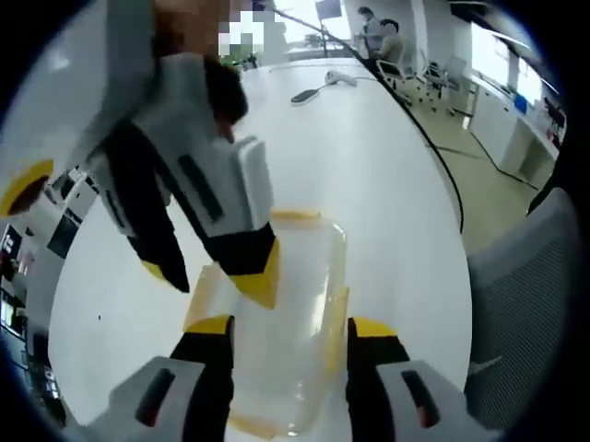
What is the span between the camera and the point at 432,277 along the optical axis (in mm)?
175

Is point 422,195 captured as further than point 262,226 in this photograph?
Yes

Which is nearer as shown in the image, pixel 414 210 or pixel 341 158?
pixel 414 210

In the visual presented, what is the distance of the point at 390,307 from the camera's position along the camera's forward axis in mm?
171

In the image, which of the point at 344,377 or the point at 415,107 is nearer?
the point at 344,377

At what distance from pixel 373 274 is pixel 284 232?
119mm

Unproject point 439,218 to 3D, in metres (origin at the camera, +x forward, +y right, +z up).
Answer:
(0.213, 0.201, 0.013)

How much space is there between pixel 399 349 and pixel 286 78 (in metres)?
1.015

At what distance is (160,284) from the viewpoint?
0.762ft

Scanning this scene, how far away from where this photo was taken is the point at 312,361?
0.156m

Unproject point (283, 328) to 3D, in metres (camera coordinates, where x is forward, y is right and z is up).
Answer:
(0.180, -0.010, -0.102)

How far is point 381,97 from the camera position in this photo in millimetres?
462

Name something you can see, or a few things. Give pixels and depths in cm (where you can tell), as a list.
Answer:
- white table (369, 166): 28.7 cm
- grey chair (525, 295)
- black cable (433, 147)
- clear plastic food container (304, 267)

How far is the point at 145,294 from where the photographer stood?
0.744 feet

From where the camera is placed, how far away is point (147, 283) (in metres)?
0.237

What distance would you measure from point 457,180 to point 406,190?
169.3 centimetres

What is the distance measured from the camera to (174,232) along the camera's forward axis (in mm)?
285
